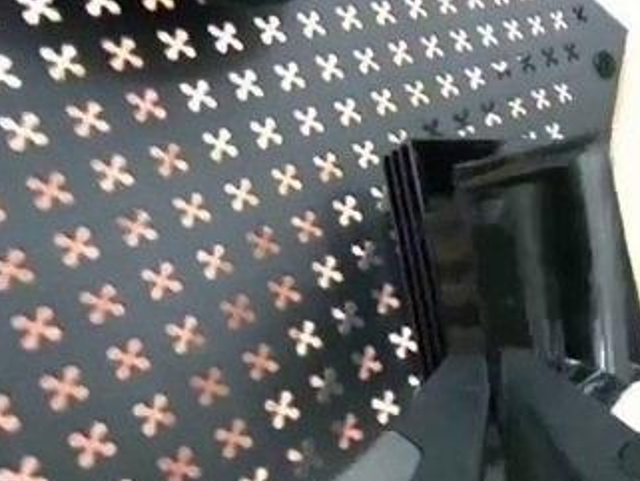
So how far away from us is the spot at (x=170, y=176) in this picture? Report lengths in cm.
13.8 cm
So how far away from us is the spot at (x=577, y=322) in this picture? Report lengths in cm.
12.1 cm
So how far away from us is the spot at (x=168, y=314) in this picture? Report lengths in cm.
13.2 cm
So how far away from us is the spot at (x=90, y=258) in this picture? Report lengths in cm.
12.9 cm
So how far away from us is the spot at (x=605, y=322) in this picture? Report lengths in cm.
11.9 cm
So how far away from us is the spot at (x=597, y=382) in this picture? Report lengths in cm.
11.6 cm
